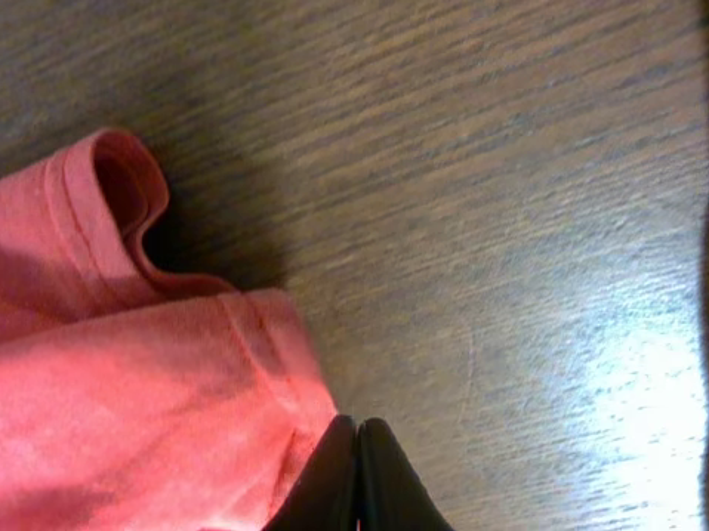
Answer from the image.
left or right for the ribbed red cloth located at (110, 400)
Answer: left
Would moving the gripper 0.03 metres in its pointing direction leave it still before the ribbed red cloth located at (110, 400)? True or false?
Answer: false
